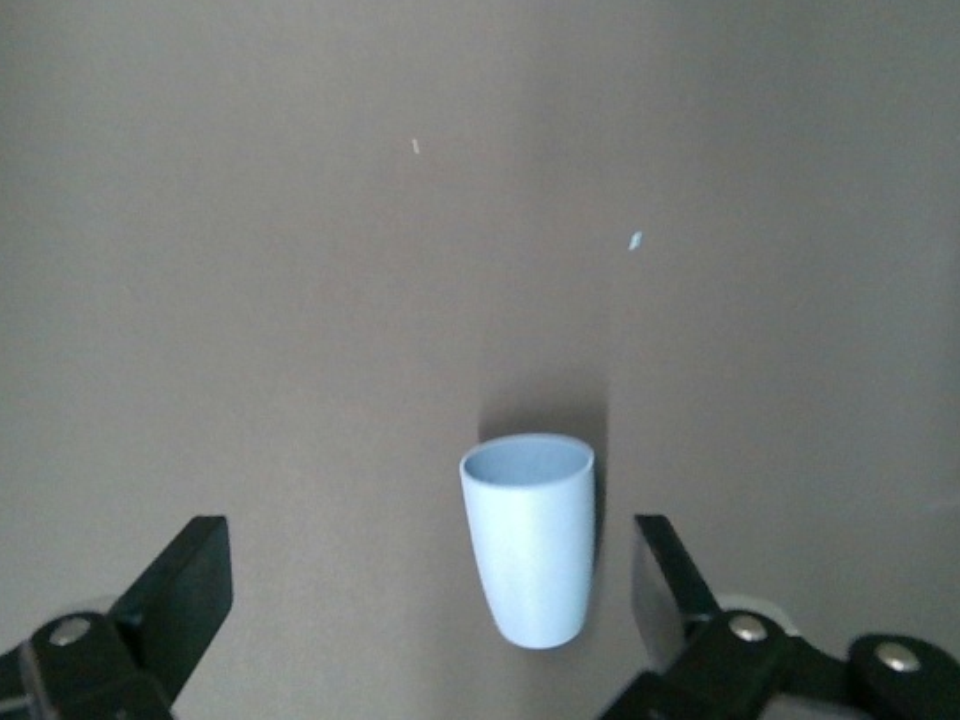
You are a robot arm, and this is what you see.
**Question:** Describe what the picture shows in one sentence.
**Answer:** A light blue tapered cup sits on a plain grey-brown surface, with the black fingers of a gripper reaching in from the bottom corners.

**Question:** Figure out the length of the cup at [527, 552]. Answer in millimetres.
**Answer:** approximately 129 millimeters

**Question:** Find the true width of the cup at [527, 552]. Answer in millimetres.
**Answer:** approximately 73 millimeters

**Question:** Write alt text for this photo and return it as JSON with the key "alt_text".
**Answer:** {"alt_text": "A pale blue cup on a plain grey-brown surface, between the two black jaws of a gripper."}

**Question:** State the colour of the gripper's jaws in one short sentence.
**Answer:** The gripper's jaws are black.

